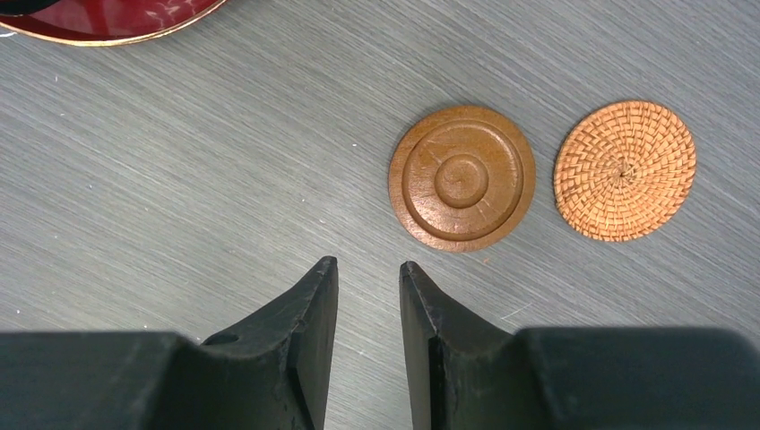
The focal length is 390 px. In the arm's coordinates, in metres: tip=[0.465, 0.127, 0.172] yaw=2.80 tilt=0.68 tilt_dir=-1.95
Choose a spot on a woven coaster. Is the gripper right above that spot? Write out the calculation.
Woven coaster: pixel (626, 160)
Spot straight below the gripper: (363, 203)
Gap right in the picture ≈ 0.198 m
Gap up in the picture ≈ 0.034 m
Picture right, in the arm's axes = (cos(yaw), sin(yaw)) = (cos(2.80), sin(2.80)) = (-0.942, 0.335)
Picture up, in the arm's axes = (-sin(yaw), cos(yaw)) = (-0.335, -0.942)
Move = gap right · picture right + gap up · picture up = 0.198 · (-0.942, 0.335) + 0.034 · (-0.335, -0.942) = (-0.198, 0.034) m
Goal = tip + move = (0.465, 0.127) + (-0.198, 0.034) = (0.267, 0.161) m
Distance to move = √((-0.198)² + 0.034²) = 0.201 m
Lined up (within 0.02 m)? 0.201 ≥ 0.02, so no
